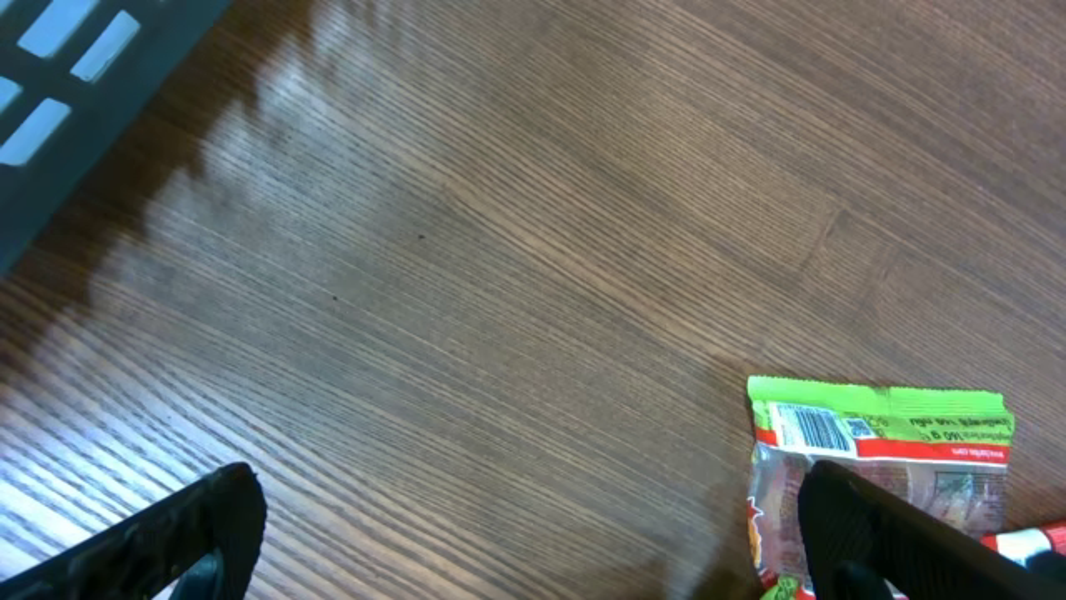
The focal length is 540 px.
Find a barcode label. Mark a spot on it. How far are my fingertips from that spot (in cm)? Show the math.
Where the fingertips would meet: at (529, 493), depth ≈ 9.5 cm
Barcode label: at (808, 427), depth ≈ 25.5 cm
Ahead = object depth − fingertip depth = 25.5 − 9.5 = 16.0 cm
Right of the fingertips ≈ 13.1 cm
Down from the fingertips ≈ 2.6 cm
Total distance = √(ahead² + right² + down²) = √(16.0² + 13.1² + 2.6²) = 20.8 cm
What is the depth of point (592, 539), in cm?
24.7
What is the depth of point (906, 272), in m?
0.264
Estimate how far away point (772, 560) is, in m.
0.255
